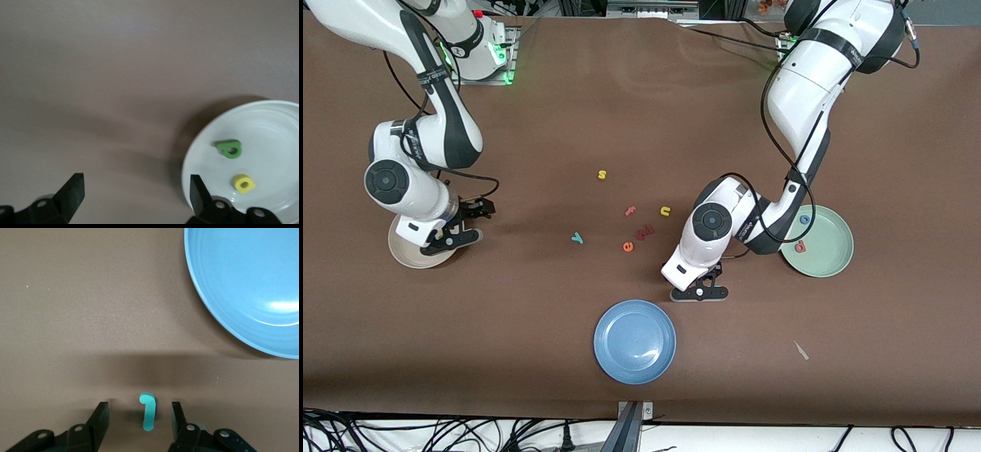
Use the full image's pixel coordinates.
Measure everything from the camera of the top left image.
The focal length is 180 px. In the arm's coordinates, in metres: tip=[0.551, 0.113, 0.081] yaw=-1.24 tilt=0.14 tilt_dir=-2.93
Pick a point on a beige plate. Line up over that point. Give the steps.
Beige plate: pixel (261, 131)
Spot straight below the gripper: (143, 140)
Gap right in the image ≈ 0.156 m
Gap up in the image ≈ 0.015 m
Image right, in the arm's axes = (cos(yaw), sin(yaw)) = (cos(-1.24), sin(-1.24)) = (0.325, -0.946)
Image up, in the arm's axes = (-sin(yaw), cos(yaw)) = (0.946, 0.325)
Move = gap right · image right + gap up · image up = 0.156 · (0.325, -0.946) + 0.015 · (0.946, 0.325) = (0.065, -0.143) m
Goal = tip + move = (0.551, 0.113) + (0.065, -0.143) = (0.616, -0.030) m
Distance to move = √(0.065² + (-0.143)²) = 0.157 m
Lined up before the move (within 0.02 m)? 0.157 ≥ 0.02, so no
